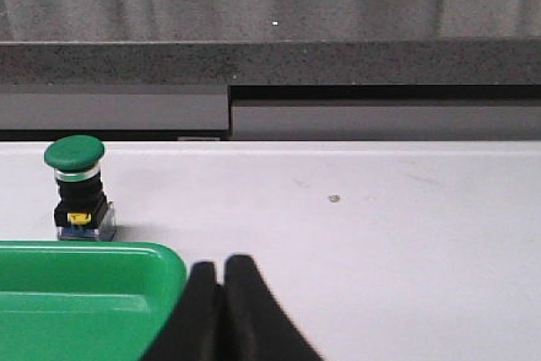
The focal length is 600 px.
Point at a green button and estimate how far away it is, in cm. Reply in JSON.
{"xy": [77, 152], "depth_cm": 38.3}
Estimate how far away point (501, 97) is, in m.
0.512
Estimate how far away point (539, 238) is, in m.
0.408
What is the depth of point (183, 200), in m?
0.467
